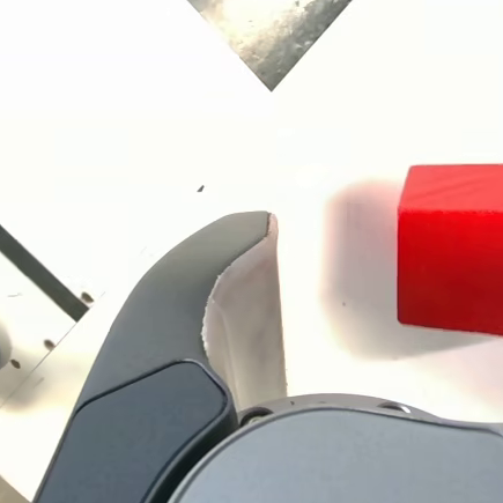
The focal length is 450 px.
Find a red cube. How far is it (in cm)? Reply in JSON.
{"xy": [475, 248], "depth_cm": 12.0}
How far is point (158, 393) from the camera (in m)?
0.069
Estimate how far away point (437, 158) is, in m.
0.152
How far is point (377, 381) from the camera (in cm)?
21.0
